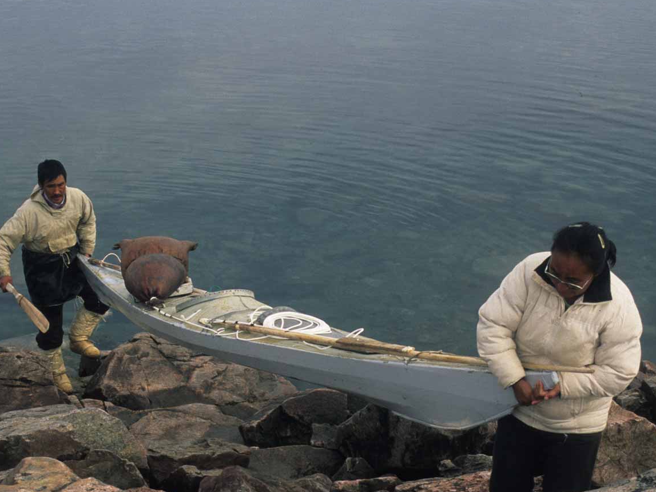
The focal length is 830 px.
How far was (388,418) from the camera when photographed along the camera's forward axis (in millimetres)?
7418

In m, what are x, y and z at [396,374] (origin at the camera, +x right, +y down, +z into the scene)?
(0.58, 1.10, 7.11)

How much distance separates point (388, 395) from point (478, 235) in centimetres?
927

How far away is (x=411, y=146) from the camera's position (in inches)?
798

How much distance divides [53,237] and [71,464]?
3897mm

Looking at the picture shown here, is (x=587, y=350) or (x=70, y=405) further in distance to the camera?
(x=70, y=405)

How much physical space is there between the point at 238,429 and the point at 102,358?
316cm

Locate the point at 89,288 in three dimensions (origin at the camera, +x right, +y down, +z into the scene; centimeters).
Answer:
(-296, 52, 1022)

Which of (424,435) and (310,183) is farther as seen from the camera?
(310,183)

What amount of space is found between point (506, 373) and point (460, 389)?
1.84 m

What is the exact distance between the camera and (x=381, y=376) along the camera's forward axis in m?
7.27

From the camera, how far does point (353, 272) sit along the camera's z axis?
48.6 ft

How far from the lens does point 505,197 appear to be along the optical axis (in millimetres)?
17663

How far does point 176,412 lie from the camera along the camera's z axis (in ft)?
28.4

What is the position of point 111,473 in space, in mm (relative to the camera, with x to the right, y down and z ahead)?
(-1522, 1596, 5772)

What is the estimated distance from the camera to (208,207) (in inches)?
681

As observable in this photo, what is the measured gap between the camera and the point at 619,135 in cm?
2107

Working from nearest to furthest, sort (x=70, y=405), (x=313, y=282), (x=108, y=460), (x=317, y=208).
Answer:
(x=108, y=460) < (x=70, y=405) < (x=313, y=282) < (x=317, y=208)

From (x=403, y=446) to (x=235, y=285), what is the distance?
736 cm

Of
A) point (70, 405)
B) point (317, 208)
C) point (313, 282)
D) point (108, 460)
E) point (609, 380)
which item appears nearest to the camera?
point (609, 380)

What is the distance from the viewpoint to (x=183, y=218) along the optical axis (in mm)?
16840

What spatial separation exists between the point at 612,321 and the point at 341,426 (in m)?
3.67

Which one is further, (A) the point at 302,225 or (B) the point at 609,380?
(A) the point at 302,225
